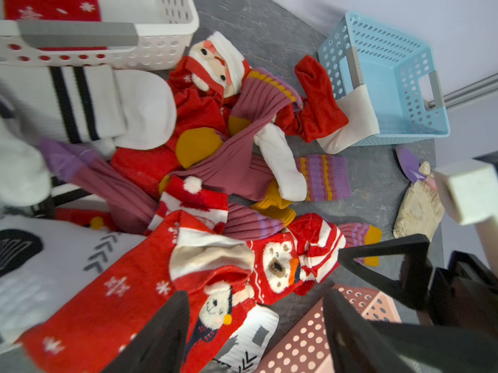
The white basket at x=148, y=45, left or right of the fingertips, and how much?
Something like 10.6 cm to the left.
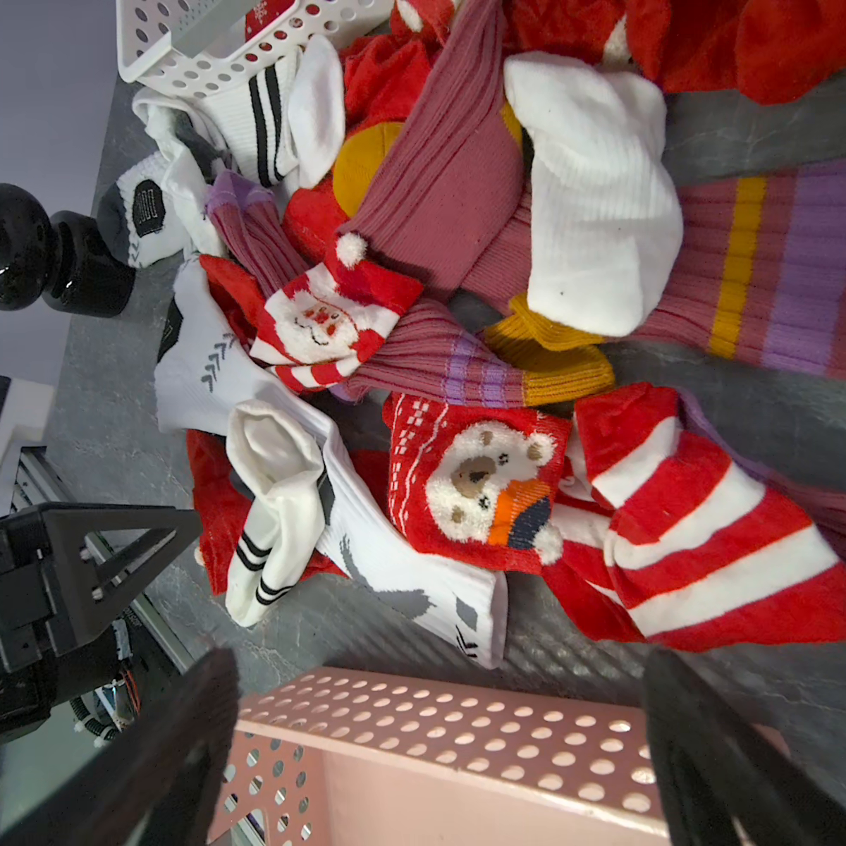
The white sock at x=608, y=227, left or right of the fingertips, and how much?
Something like 7.1 cm to the right.
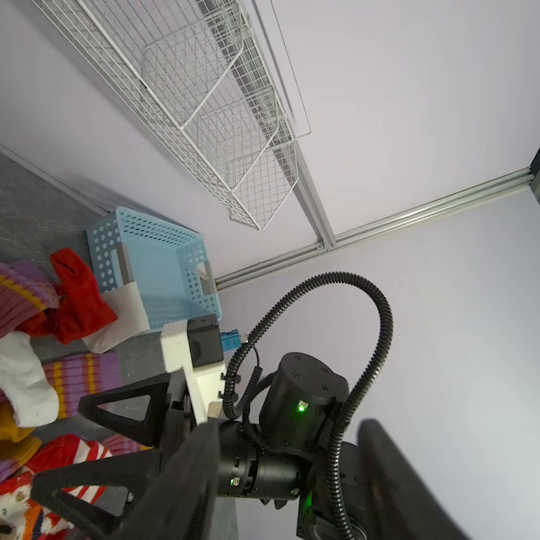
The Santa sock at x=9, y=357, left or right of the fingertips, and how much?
Something like 30.6 cm to the left.
